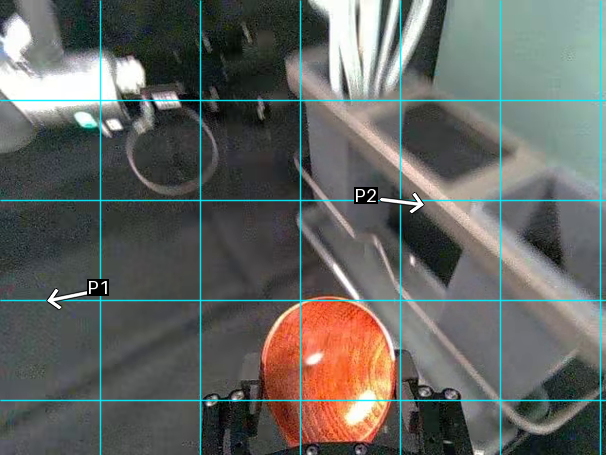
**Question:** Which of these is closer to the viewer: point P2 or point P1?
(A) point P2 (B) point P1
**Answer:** A

